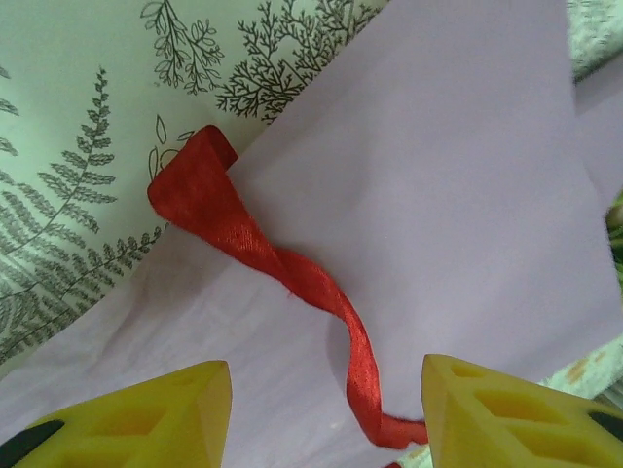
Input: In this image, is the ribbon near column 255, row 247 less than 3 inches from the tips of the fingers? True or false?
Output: true
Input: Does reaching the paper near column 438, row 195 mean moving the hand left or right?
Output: Right, that's it.
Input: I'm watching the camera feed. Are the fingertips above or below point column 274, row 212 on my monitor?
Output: In the frame, the fingertips are below point column 274, row 212.
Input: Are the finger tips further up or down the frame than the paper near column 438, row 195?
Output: The finger tips are further down in the frame.
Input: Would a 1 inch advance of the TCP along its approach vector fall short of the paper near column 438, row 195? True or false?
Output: true
